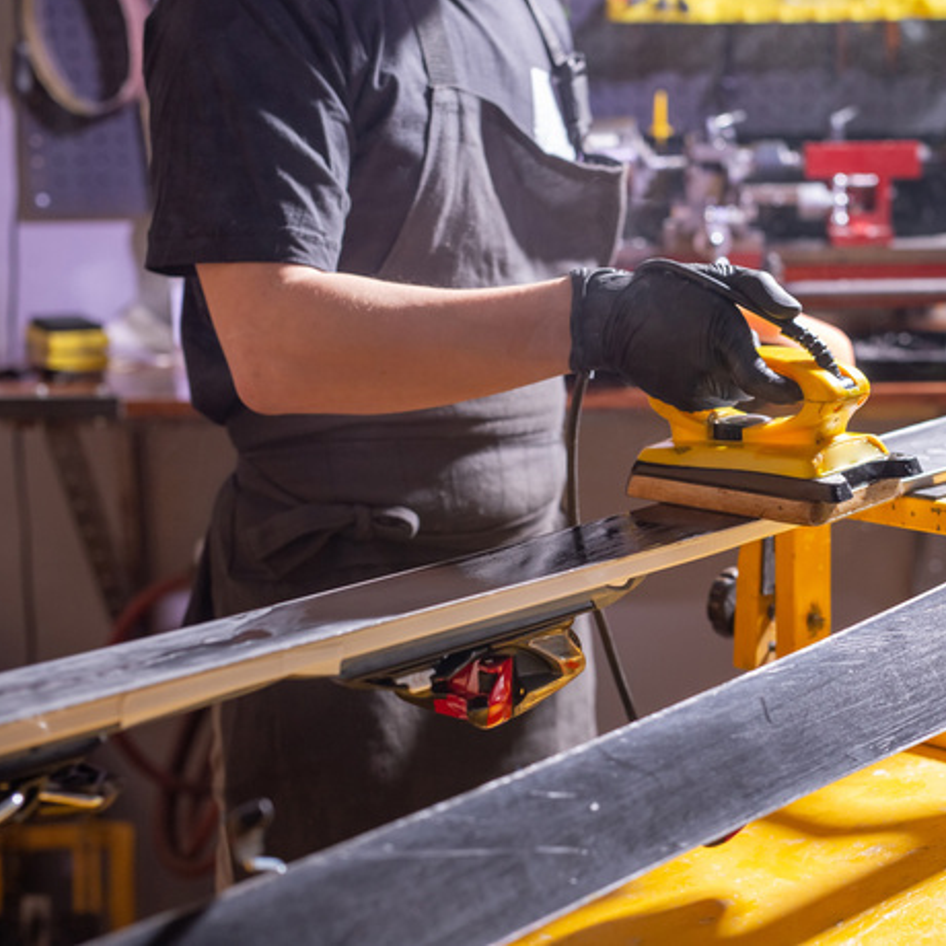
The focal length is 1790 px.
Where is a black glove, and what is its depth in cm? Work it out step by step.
Location: (679, 332)
Endpoints: (572, 309), (801, 391)
Size in pixels = √((801 - 572)² + (391 - 309)²) = 243 px
Real size ≈ 16.0 cm
Depth = focal length × real size / size in pixels = 1790 × 16.0 / 243 = 117.9 cm
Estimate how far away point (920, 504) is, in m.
1.392
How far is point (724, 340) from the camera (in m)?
1.177
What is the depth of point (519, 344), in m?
1.233
